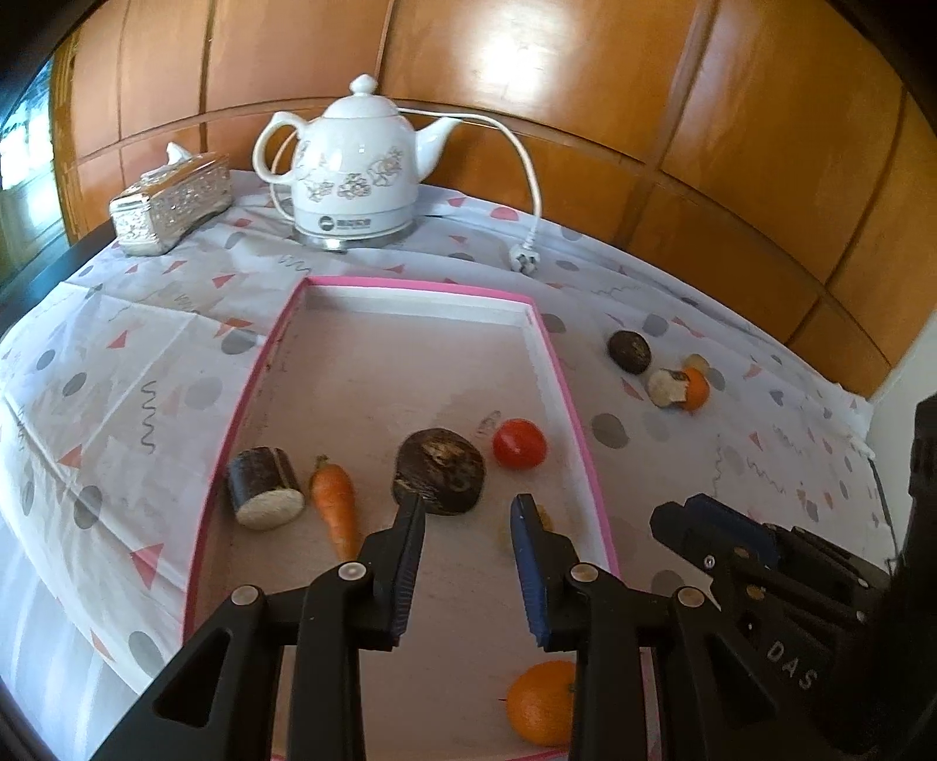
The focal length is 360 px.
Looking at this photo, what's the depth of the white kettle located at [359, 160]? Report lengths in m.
0.276 m

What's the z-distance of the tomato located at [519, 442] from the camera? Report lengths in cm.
19.0 cm

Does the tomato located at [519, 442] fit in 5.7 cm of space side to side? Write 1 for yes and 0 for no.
1

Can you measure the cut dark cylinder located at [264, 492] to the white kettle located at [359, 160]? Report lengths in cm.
31.1 cm

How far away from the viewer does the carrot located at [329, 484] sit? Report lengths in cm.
15.7 cm

